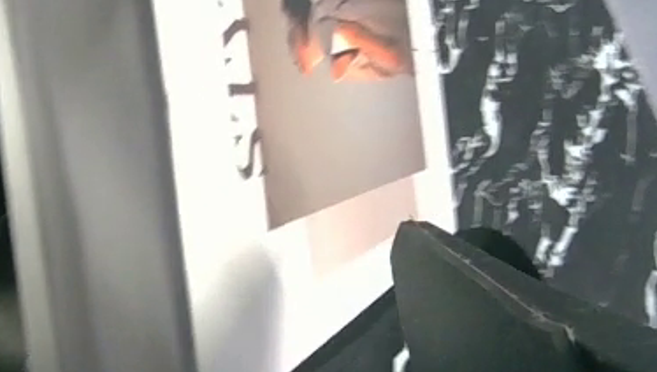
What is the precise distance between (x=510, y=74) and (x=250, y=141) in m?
0.330

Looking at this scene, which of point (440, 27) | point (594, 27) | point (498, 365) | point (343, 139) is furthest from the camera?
point (594, 27)

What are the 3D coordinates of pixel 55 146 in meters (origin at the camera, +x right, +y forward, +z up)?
(-0.049, 0.131, 0.007)

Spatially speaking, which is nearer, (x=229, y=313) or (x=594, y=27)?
(x=229, y=313)

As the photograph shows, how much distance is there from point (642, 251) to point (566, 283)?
111mm

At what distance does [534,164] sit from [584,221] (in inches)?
2.61

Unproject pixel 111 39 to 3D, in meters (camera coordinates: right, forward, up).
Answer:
(-0.038, 0.127, 0.025)

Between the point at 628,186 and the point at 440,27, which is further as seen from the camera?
the point at 628,186

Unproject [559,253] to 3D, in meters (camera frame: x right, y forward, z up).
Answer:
(0.133, 0.486, -0.039)

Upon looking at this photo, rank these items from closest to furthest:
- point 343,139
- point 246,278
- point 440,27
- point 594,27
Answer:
point 246,278 → point 343,139 → point 440,27 → point 594,27

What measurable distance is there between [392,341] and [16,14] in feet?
0.891

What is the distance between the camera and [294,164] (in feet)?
0.575

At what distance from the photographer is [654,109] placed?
1.978ft

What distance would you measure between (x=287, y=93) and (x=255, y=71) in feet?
0.050

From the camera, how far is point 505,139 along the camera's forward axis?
17.71 inches

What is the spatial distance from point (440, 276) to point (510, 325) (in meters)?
0.025

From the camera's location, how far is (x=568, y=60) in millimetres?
512

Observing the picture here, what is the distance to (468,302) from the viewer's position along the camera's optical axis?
4.55 inches

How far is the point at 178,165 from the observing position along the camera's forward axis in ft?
0.426

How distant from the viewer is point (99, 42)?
0.127m

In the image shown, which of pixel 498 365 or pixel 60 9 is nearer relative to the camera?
pixel 498 365

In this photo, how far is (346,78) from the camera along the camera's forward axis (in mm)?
213

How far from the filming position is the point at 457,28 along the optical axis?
422mm
